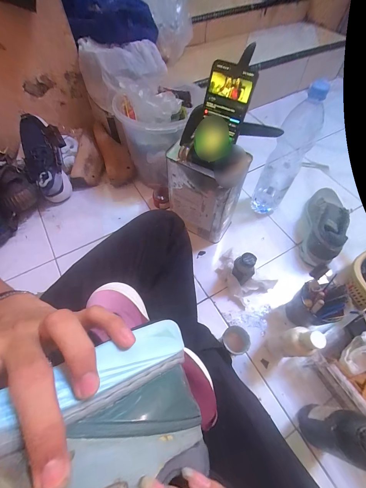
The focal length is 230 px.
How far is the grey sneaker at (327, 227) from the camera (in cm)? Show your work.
Edge pixels: (327, 187), (316, 266)
Physical size parallel to the image plane ≈ 22.5 cm
Size in pixels = √((327 − 316)² + (266 − 187)²) = 80 px
Distance = focal length × physical size / size in pixels = 230 × 22.5 / 80 = 64.7 cm
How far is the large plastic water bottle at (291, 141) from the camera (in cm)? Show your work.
Edge pixels: (328, 81), (254, 210)
Physical size parallel to the image plane ≈ 38.5 cm
Size in pixels = √((328 − 254)² + (210 − 81)²) = 149 px
Distance = focal length × physical size / size in pixels = 230 × 38.5 / 149 = 59.4 cm
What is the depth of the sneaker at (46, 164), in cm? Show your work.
Edge pixels: (39, 117), (52, 203)
Physical size parallel to the image plane ≈ 25.9 cm
Size in pixels = √((52 − 39)² + (203 − 117)²) = 87 px
Distance = focal length × physical size / size in pixels = 230 × 25.9 / 87 = 68.5 cm
